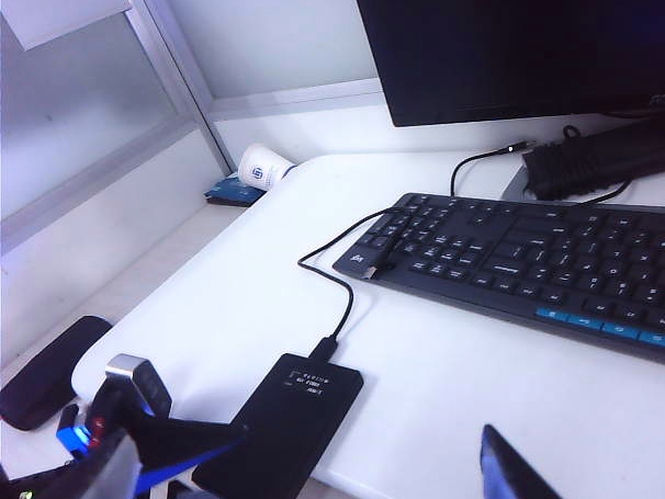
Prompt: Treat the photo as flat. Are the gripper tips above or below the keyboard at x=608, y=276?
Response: Below.

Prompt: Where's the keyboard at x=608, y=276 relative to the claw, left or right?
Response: Right.

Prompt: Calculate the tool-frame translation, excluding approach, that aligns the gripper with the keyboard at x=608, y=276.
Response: 188 mm to the right / 133 mm down.

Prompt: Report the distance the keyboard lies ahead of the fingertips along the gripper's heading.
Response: Approx. 242 mm.

